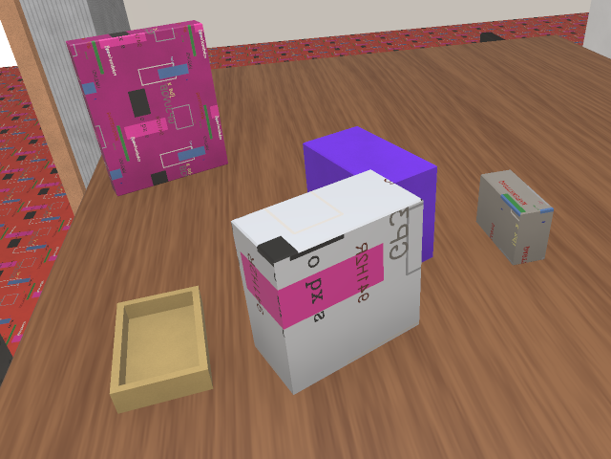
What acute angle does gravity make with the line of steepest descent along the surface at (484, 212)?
0°
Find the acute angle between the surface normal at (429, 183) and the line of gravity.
90°
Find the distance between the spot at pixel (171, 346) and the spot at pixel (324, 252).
12 cm
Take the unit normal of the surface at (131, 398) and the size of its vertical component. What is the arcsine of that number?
0°
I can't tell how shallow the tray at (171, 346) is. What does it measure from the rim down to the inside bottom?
1 cm
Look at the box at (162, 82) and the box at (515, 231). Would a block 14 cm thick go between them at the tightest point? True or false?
True
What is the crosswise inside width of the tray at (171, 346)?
4 cm
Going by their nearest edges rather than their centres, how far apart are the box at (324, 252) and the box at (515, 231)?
8 cm
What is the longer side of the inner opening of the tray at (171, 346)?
6 cm
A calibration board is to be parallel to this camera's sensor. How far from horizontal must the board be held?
57°
